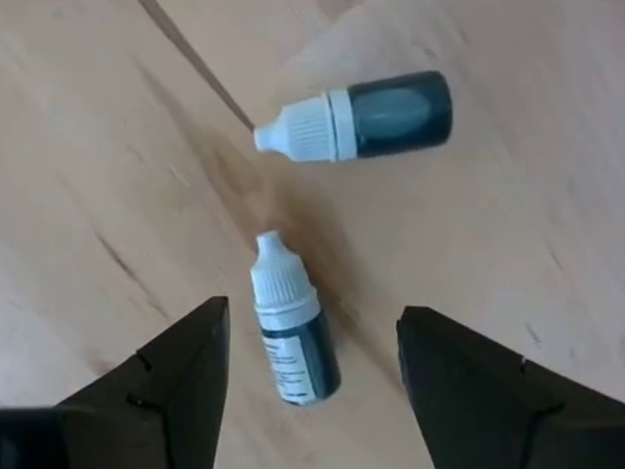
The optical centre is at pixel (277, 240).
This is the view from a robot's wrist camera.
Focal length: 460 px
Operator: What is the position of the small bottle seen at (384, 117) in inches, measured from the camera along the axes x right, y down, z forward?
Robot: 1.0, -1.2, 4.3
